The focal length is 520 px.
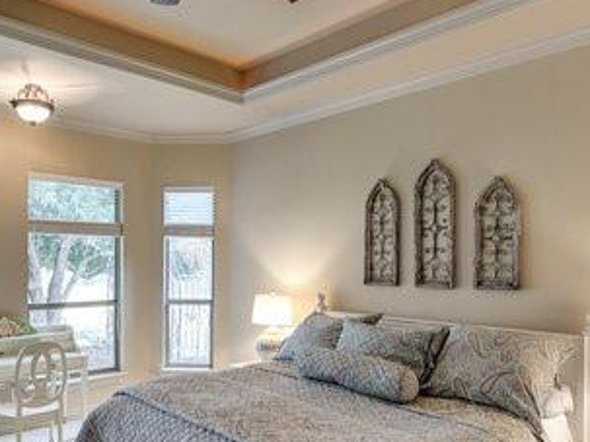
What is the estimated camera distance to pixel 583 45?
3340 mm

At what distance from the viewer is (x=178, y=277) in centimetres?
519

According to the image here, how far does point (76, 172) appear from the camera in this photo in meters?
4.65

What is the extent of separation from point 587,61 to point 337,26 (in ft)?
4.81

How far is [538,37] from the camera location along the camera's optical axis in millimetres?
3398

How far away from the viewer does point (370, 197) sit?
4.17 m

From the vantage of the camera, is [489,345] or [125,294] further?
[125,294]

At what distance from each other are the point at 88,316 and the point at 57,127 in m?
1.79

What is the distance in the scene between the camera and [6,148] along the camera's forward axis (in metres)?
4.21

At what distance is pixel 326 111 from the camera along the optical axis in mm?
4530

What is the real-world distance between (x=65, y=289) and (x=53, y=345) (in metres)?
1.35

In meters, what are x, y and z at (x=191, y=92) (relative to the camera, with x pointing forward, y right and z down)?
(3.95, -0.80, -0.95)

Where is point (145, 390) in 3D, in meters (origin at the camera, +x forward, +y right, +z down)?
(2.67, -0.83, 0.93)

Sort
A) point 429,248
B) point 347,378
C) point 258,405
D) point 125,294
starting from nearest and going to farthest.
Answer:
point 258,405, point 347,378, point 429,248, point 125,294

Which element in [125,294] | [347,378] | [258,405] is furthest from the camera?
[125,294]

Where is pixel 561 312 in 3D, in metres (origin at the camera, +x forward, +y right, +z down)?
(3.25, 1.53, 0.56)

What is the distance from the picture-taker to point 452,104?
3.82 metres

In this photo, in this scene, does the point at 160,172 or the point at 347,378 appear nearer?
the point at 347,378

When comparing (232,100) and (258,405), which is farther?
(232,100)

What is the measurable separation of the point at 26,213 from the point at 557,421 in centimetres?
414

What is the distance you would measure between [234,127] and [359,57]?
178cm

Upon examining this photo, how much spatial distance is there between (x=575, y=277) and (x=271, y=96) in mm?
2405

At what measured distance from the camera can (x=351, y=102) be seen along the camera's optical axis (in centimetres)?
435
